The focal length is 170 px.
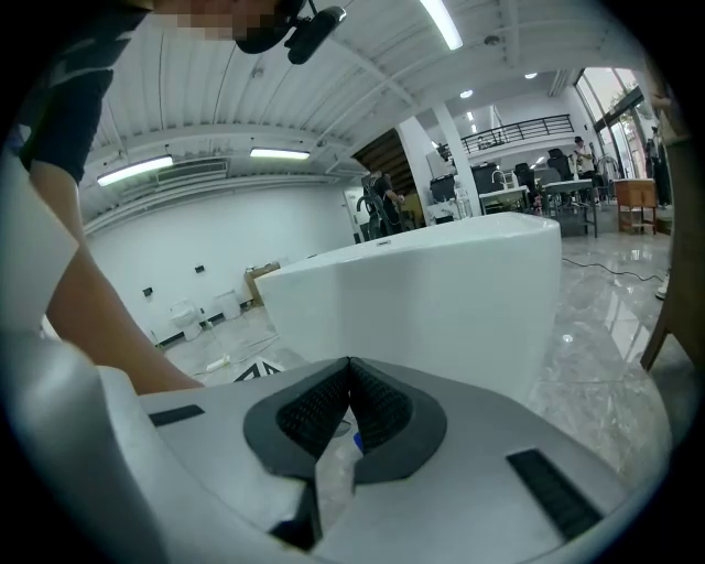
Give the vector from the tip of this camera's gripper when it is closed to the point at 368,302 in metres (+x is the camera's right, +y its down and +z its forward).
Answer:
(0.046, 0.003, 0.305)

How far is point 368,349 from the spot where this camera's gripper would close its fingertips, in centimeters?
42.3

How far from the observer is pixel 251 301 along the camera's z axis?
10.534 ft

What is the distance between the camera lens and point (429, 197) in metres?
2.994

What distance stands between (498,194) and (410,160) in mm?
1767

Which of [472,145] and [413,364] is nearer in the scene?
[413,364]

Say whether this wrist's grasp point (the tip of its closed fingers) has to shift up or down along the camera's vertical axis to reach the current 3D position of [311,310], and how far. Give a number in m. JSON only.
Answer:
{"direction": "down", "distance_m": 0.065}

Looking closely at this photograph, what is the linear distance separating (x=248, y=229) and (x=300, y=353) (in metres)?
3.242

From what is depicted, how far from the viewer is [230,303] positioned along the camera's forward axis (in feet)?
7.986

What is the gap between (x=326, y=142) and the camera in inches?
102.62

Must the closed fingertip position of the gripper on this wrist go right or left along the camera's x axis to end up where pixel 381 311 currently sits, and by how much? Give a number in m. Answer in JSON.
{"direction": "right", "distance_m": 0.077}

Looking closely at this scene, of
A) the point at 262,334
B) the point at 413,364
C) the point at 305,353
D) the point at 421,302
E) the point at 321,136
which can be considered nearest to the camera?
the point at 421,302

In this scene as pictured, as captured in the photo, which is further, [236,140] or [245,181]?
[245,181]

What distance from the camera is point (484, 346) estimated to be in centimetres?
26.0

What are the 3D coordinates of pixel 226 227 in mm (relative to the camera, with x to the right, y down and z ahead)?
(-2569, -1068, 2859)

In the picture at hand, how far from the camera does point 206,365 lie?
3.795ft

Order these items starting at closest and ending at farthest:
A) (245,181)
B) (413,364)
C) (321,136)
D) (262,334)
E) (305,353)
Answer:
(413,364) → (305,353) → (262,334) → (321,136) → (245,181)

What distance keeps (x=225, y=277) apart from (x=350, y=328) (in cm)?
346.7

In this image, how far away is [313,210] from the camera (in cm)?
418.5

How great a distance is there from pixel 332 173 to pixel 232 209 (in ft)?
8.412

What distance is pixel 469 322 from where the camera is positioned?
10.45 inches

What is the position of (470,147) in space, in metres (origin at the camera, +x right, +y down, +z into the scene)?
(4.997, -5.622, 5.075)

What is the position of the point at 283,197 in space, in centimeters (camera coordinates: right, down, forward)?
(-166.7, -198.7, 364.8)

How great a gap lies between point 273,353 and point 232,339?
2.945 feet

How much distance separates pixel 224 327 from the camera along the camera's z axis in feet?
6.998

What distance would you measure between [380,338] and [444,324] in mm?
188
